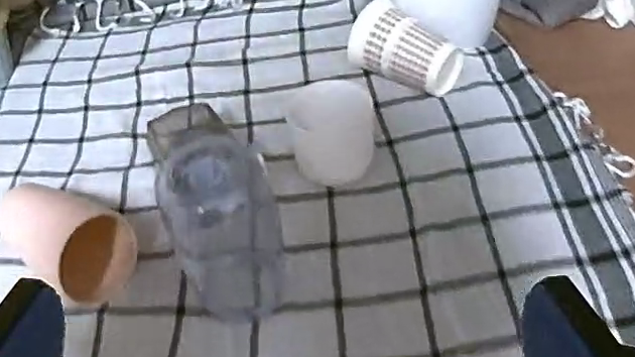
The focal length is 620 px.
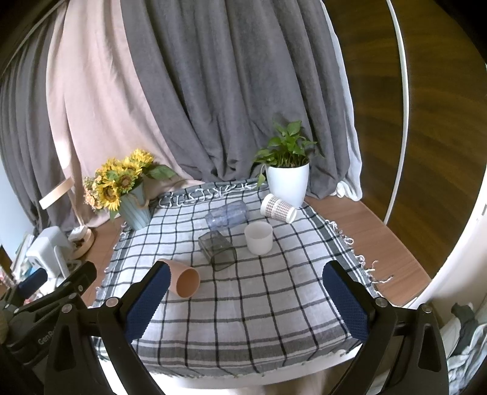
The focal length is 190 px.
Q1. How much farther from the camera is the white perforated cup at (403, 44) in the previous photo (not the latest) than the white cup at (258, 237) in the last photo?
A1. 129 millimetres

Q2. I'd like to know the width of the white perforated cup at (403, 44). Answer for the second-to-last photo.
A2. about 60 millimetres

